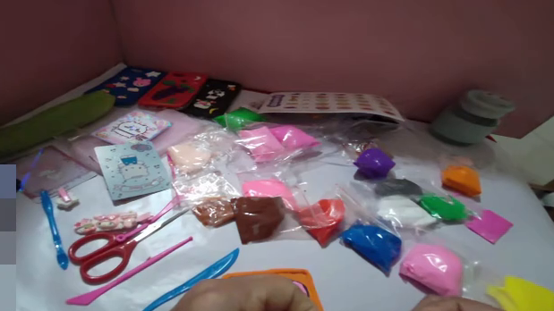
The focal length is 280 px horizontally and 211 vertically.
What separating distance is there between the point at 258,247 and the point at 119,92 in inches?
14.93

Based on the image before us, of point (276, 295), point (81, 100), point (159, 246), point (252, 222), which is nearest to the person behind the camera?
point (276, 295)

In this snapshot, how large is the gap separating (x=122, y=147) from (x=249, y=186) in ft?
0.53

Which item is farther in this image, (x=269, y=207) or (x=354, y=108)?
(x=354, y=108)

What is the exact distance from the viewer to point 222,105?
0.46 meters

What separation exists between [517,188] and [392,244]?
267mm

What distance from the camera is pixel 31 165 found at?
0.29 m

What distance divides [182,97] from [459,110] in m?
0.44

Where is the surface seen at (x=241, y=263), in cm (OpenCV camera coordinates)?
(-3.2, 12.6, 25.5)

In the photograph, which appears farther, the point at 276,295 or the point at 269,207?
the point at 269,207

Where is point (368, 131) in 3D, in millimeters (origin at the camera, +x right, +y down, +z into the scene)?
(145, -53, 469)

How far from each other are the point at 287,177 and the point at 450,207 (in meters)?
0.20

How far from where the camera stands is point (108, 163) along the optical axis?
11.65 inches

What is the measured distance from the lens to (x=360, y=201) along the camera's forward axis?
13.00 inches

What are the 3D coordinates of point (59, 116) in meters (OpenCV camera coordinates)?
(-0.274, -0.065, 0.328)

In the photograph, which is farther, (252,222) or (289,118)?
(289,118)

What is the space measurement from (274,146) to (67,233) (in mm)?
249

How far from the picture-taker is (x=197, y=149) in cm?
34.6

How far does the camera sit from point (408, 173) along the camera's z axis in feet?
1.33

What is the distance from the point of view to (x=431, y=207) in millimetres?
358

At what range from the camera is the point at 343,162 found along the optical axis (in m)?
0.41

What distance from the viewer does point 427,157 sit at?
45.7 cm

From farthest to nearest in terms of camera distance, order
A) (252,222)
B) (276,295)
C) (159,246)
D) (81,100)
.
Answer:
1. (81,100)
2. (252,222)
3. (159,246)
4. (276,295)
